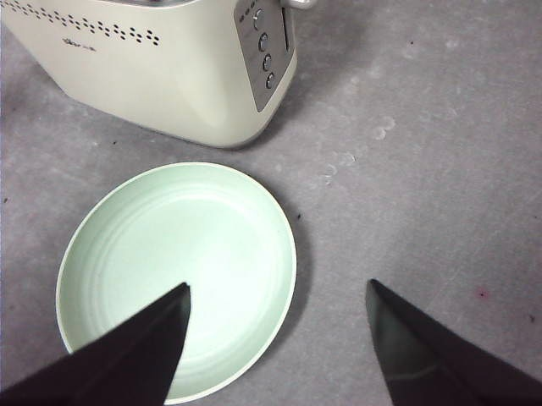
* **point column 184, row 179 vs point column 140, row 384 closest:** point column 140, row 384
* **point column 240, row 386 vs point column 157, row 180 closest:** point column 240, row 386
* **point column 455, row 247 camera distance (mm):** 323
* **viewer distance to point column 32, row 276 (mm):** 352
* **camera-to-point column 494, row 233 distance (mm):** 324
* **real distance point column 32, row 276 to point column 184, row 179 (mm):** 163
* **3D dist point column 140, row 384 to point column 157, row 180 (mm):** 291
